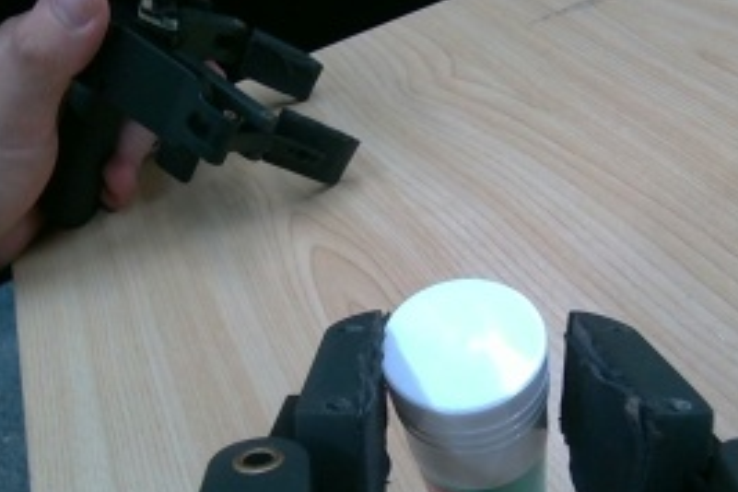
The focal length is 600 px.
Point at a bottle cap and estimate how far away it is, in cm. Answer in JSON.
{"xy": [465, 344], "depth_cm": 9.0}
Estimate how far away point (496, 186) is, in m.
0.26
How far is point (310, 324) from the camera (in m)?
0.23
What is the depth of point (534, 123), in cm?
28.9
